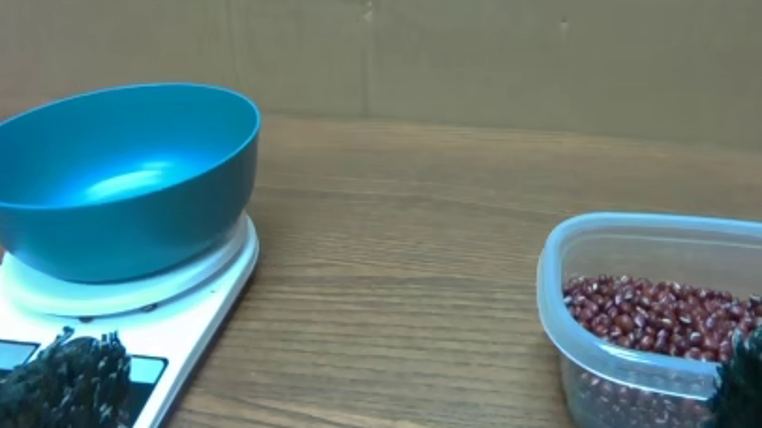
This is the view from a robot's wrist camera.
> What depth would a depth sensor at the camera report for the bowl at pixel <121, 151> (millimetres)? Reply in plain English.
It's roughly 431mm from the lens.
> the scale at pixel <0, 325> less than 200mm from the end effector fingertips
True or false?
False.
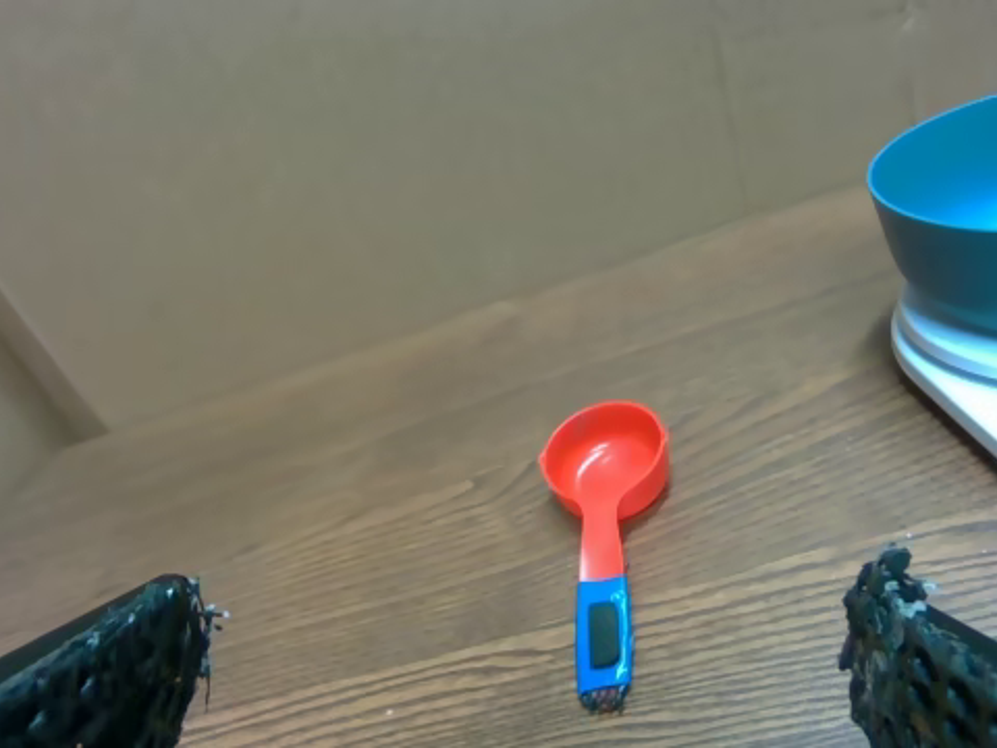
> What depth would a depth sensor at the camera report for the orange-red scoop at pixel <607, 449> (millimetres)? Reply in plain English.
It's roughly 357mm from the lens.
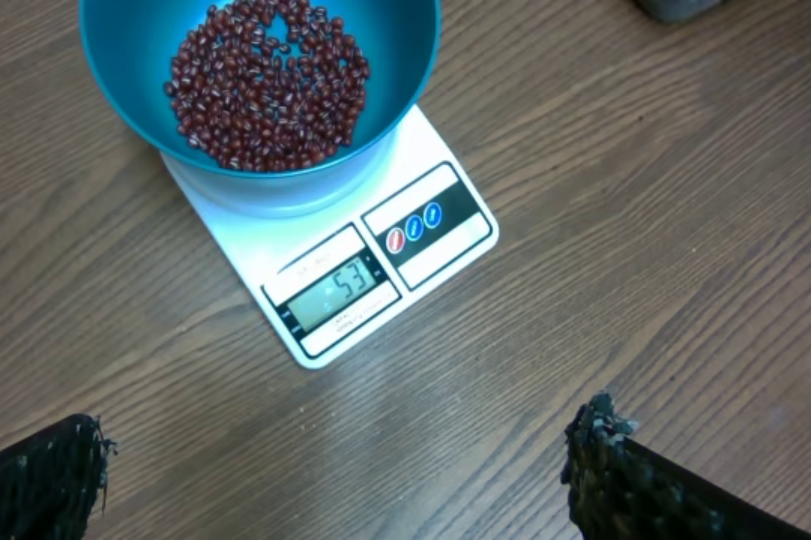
> What depth would a depth sensor at the camera report for the blue bowl at pixel <134, 29> (millimetres)? Reply in plain English.
It's roughly 252mm from the lens.
